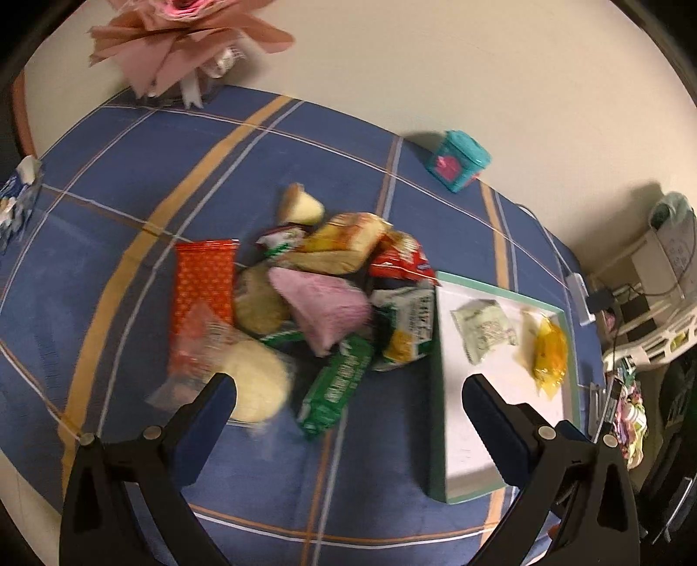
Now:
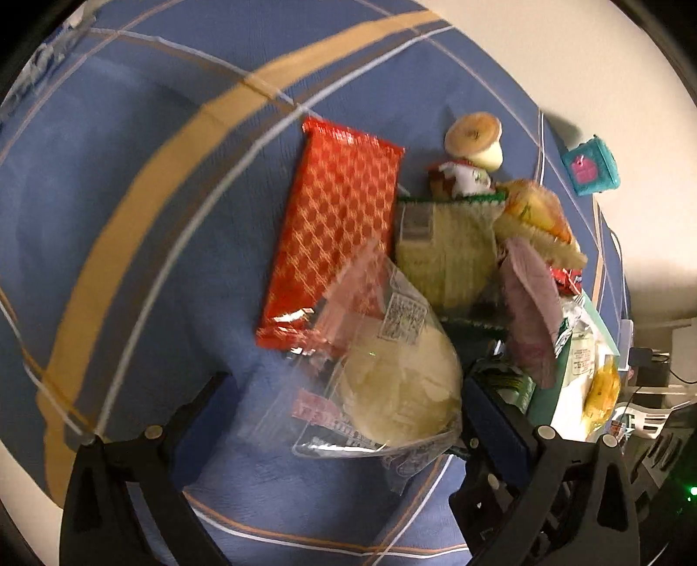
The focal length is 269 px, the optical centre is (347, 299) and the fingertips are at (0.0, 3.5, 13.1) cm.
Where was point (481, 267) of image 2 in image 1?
[274, 296]
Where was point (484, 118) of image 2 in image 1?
[291, 188]
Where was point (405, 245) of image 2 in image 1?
[236, 300]
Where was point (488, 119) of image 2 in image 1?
[293, 187]
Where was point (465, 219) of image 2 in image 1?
[263, 271]
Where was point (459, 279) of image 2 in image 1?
[263, 309]
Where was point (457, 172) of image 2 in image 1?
[267, 240]
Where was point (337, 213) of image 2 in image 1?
[197, 295]
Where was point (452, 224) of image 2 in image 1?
[257, 277]
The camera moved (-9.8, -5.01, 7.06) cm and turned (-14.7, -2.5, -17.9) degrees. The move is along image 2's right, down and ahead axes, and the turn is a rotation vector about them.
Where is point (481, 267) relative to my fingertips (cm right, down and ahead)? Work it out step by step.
In image 1: (274, 296)
Lens distortion: too large to triangulate
Depth ~ 11.6 cm
Right of the camera ~ 6.4 cm
Down from the camera ~ -1.5 cm
Offset = (right, down, depth) - fingertips = (6.4, -1.5, 11.6) - (0.0, 3.5, 13.1) = (6.4, -5.0, -1.5) cm
Would the fingertips close on that exact spot? no
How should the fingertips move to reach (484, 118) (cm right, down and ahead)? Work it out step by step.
In image 1: (291, 188)
Lens distortion: too large to triangulate
Depth ~ 14.5 cm
Right of the camera ~ 10.1 cm
Down from the camera ~ -13.3 cm
Offset = (right, down, depth) - fingertips = (10.1, -13.3, 14.5) - (0.0, 3.5, 13.1) = (10.1, -16.8, 1.4) cm
Would the fingertips close on that exact spot? no
